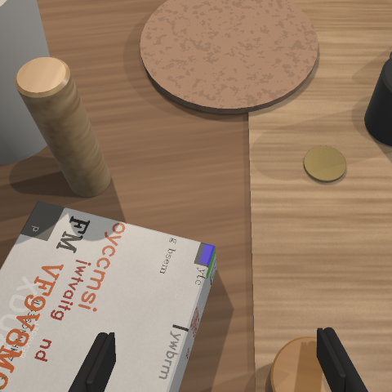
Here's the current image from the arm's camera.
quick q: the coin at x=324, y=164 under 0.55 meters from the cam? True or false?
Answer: true
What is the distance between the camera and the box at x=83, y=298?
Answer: approx. 0.177 meters
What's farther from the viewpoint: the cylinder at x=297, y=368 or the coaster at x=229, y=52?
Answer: the coaster
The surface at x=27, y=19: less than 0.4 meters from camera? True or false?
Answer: true
